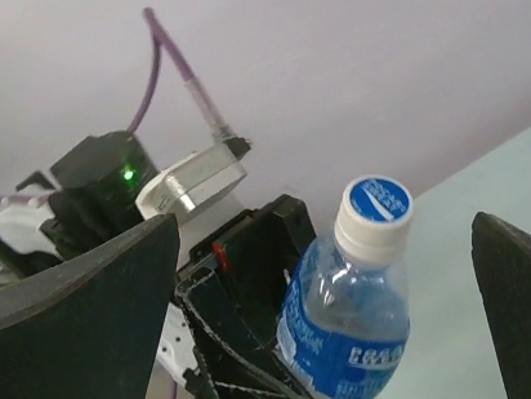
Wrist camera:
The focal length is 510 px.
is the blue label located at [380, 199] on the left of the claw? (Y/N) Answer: N.
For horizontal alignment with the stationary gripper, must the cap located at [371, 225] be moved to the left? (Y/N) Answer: Y.
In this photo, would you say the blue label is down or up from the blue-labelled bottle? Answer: Up.
